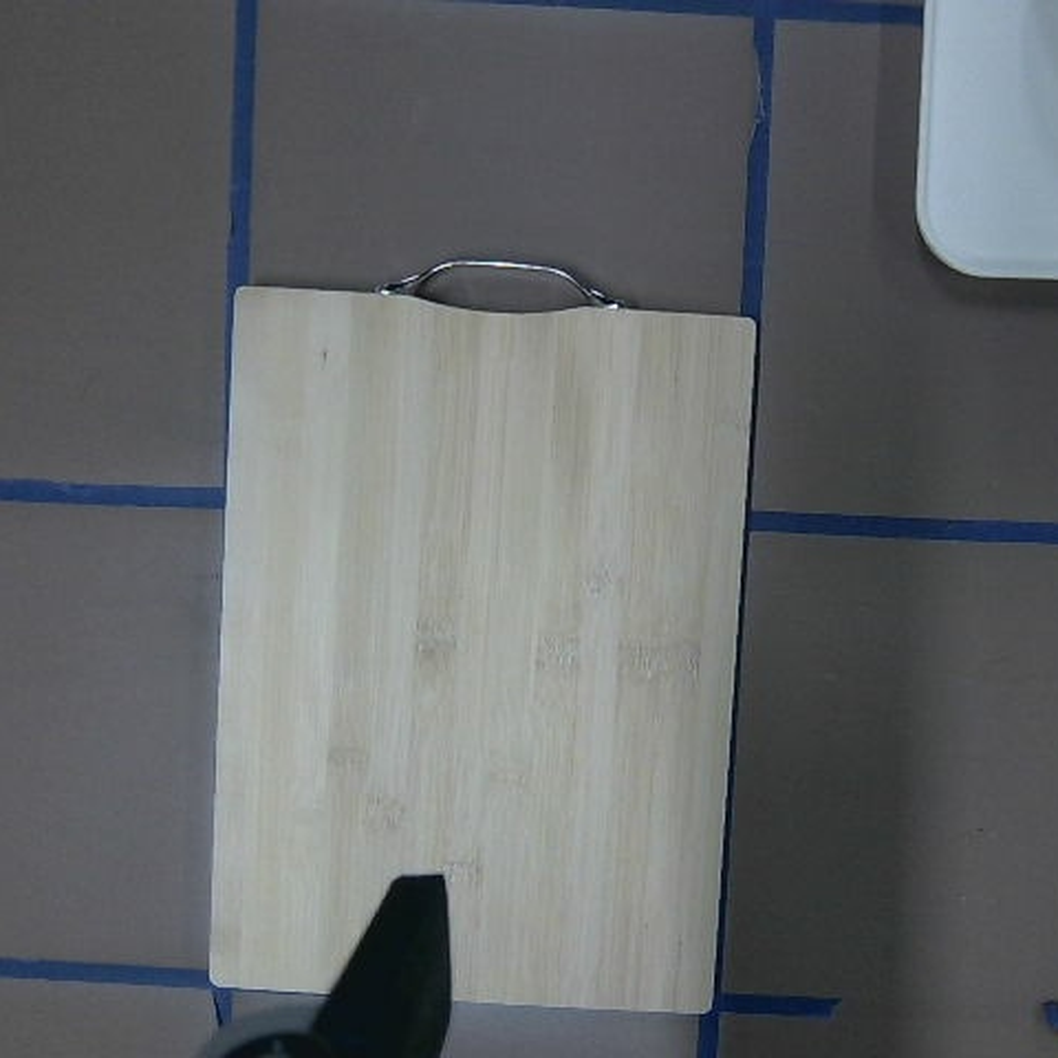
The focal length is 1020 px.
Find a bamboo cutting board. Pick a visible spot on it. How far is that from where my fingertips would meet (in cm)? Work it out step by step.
Where the fingertips would meet: pixel (750, 899), depth ≈ 16.0 cm
Bamboo cutting board: pixel (486, 508), depth ≈ 48.1 cm
Forward = object depth - fingertip depth = 48.1 - 16.0 = 32.1 cm
Right of the fingertips ≈ -10.0 cm
Down from the fingertips ≈ -6.9 cm
Total distance = √(forward² + right² + down²) = √(32.1² + (-10.0)² + (-6.9)²) = 34.3 cm
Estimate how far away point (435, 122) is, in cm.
47.9
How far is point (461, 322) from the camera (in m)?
0.478
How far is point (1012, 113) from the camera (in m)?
0.477
